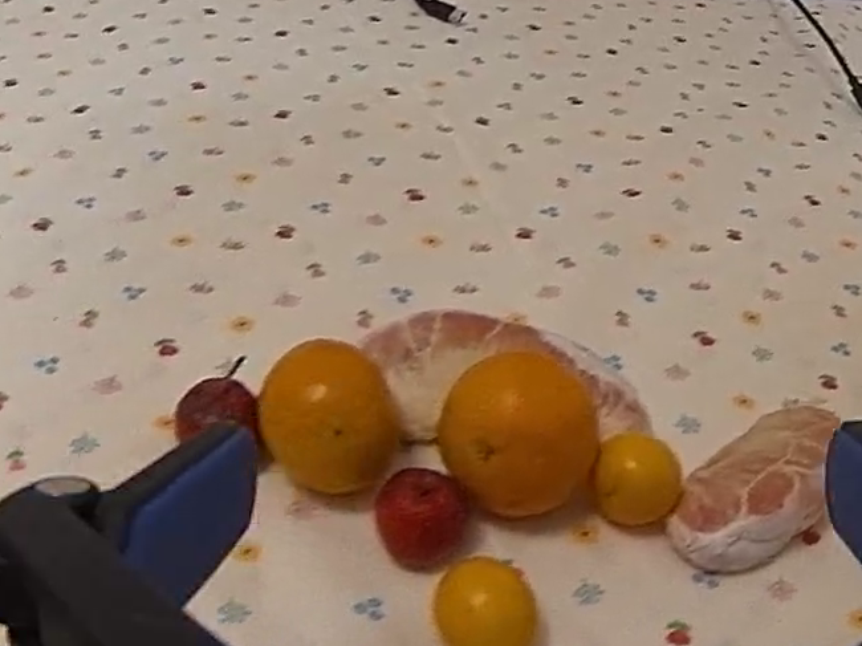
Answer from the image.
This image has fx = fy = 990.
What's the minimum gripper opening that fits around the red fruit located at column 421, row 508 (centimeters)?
approx. 2.2 cm
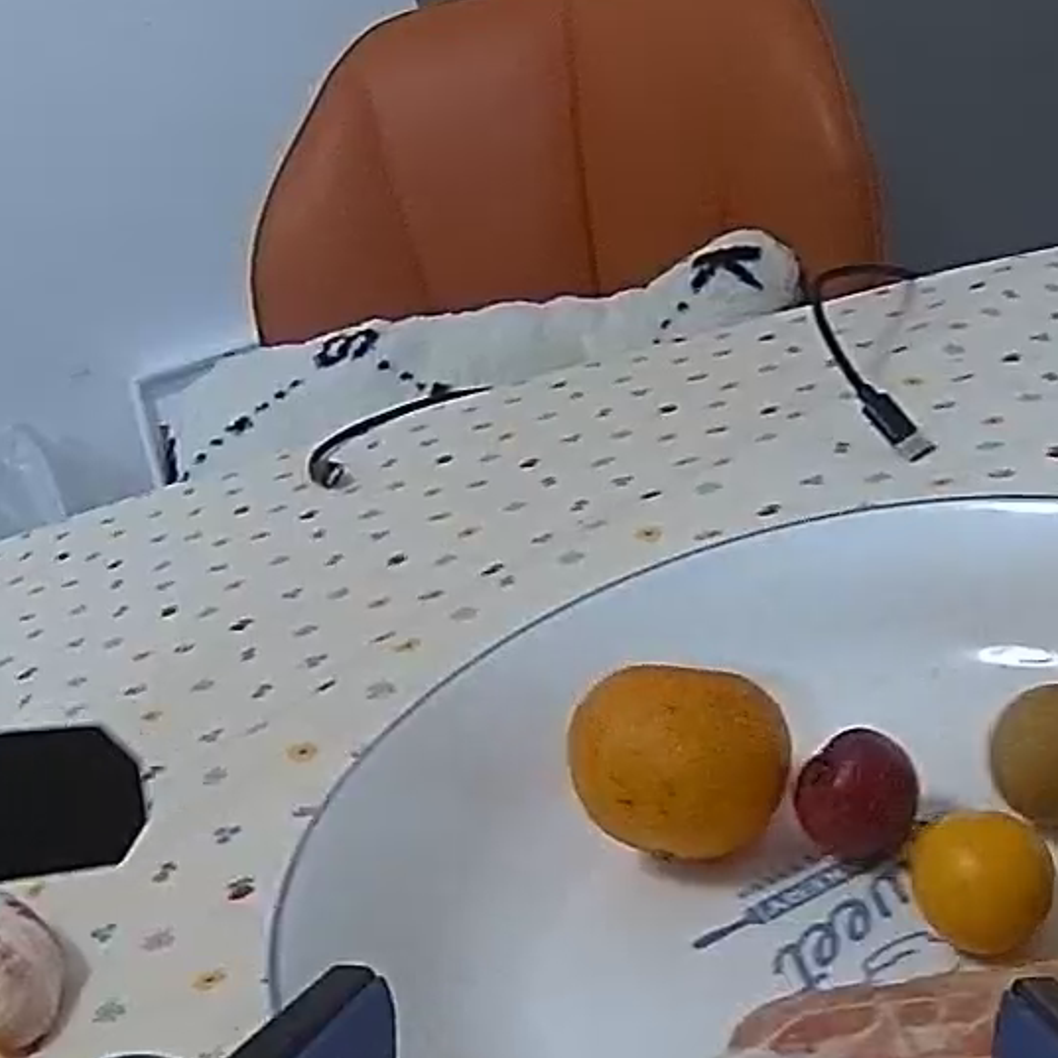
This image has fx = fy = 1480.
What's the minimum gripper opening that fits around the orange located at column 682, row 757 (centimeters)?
approx. 4.2 cm
